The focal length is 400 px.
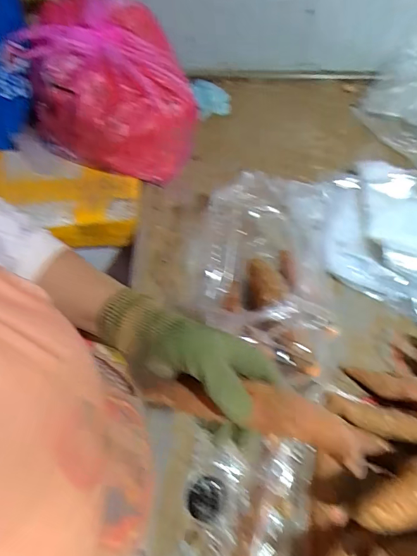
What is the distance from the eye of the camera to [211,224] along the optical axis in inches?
22.95

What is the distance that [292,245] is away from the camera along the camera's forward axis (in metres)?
0.61

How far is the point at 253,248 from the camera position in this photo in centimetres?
60.0

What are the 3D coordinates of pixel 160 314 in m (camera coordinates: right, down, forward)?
(-0.047, 0.035, 0.387)

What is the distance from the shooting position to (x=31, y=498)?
21.8cm

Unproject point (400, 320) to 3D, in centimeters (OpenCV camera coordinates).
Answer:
(29.1, 6.5, 61.2)

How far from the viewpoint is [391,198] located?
718 mm

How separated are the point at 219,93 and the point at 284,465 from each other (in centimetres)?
70.3

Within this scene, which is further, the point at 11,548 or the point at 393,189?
the point at 393,189

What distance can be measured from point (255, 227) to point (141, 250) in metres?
0.20

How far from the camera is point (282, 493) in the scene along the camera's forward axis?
0.46 m

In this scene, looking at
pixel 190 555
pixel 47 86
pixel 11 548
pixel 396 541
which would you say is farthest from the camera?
pixel 47 86

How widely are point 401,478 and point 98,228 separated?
0.55 metres

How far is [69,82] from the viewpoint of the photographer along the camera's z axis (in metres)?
0.64

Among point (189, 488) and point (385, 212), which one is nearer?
point (189, 488)

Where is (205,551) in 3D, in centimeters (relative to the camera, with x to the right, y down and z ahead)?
(-0.4, 31.2, 44.7)

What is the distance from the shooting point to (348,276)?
0.64m

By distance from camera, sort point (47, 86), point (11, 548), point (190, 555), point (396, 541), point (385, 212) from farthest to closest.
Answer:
point (385, 212)
point (47, 86)
point (190, 555)
point (396, 541)
point (11, 548)

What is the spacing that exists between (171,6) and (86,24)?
1.464ft

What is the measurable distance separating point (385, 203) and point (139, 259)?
1.440 ft

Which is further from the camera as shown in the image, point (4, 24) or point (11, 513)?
point (4, 24)

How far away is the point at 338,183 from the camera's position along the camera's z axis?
0.73 metres

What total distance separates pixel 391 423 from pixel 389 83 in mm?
715
